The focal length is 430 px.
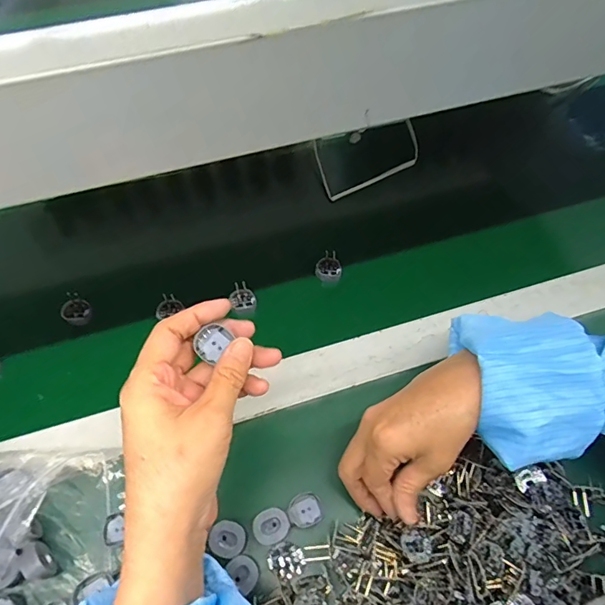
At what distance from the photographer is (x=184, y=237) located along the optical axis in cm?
72.2

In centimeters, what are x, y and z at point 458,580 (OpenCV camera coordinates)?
(11.5, 20.5, 32.0)

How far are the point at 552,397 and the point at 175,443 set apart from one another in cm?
24.6

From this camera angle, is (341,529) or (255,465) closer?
(341,529)

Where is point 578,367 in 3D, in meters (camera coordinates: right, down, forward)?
(0.188, 0.044, 0.296)

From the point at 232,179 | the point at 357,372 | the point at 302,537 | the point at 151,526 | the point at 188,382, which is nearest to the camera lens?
the point at 151,526

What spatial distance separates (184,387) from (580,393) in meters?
0.263

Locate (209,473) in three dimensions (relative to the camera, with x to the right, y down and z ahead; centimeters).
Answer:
(-4.9, 9.1, 23.1)

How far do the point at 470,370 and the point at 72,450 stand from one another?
347 millimetres

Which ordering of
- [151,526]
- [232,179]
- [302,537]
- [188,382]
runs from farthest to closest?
[232,179] > [302,537] > [188,382] > [151,526]

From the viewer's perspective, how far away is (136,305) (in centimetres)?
74.1

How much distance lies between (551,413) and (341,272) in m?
0.261

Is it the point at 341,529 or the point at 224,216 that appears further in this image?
the point at 224,216

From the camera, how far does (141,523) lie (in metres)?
0.215

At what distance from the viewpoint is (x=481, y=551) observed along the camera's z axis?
321mm

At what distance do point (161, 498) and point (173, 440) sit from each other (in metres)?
0.028

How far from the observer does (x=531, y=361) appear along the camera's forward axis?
304mm

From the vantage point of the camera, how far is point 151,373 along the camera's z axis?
248mm

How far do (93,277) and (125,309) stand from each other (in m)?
0.073

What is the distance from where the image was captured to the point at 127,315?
2.425 feet

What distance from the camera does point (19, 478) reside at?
368mm

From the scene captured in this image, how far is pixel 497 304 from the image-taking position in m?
0.463

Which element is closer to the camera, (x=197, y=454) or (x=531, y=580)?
(x=197, y=454)
